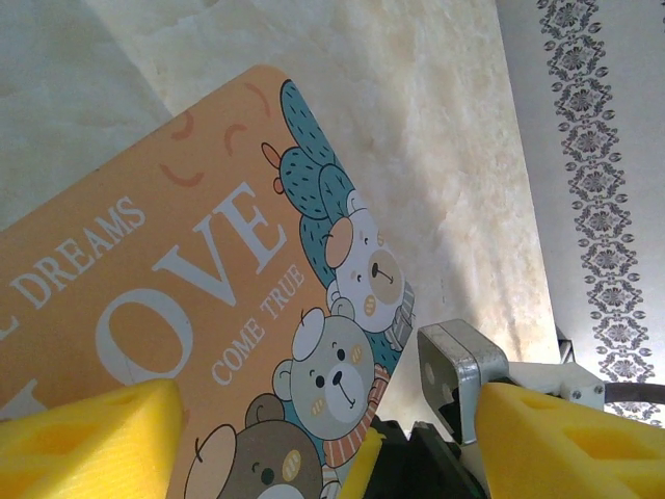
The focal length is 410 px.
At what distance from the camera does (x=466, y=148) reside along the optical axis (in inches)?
17.06

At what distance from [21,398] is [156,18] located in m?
0.17

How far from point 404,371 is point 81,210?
26.5cm

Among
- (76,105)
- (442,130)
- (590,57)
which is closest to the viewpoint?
(76,105)

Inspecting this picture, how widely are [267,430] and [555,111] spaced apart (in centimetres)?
65.8

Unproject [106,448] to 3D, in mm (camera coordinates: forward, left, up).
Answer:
(65, 35, -31)

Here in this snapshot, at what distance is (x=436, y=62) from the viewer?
0.40 m

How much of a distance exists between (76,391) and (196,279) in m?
0.04

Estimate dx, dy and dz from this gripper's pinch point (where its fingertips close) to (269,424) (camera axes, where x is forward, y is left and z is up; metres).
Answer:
(0.030, 0.018, -0.018)

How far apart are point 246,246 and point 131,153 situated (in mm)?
40

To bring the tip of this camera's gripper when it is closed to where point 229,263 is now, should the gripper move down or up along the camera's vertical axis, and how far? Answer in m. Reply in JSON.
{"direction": "up", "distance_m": 0.031}

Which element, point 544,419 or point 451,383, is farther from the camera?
point 451,383

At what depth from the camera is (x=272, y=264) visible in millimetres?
130

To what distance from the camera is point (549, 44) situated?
0.59 metres

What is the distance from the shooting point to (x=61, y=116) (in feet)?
0.51

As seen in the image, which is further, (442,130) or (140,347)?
(442,130)

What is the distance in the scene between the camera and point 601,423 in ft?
0.24

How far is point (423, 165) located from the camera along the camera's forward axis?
1.183 ft

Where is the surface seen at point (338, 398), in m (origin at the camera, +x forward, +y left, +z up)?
(0.146, -0.005, -0.052)

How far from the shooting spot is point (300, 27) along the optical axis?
10.22 inches

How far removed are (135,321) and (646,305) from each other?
72.1 cm

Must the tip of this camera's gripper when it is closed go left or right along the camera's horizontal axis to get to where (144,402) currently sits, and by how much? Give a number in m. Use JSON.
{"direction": "left", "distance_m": 0.036}

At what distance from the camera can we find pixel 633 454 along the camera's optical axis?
0.218 ft

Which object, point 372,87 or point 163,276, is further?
point 372,87

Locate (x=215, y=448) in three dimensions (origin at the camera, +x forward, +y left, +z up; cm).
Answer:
(10.9, 3.0, -5.3)

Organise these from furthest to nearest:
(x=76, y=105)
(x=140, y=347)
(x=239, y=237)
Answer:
(x=76, y=105) → (x=239, y=237) → (x=140, y=347)

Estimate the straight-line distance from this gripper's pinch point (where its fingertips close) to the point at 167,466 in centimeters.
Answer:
3.8
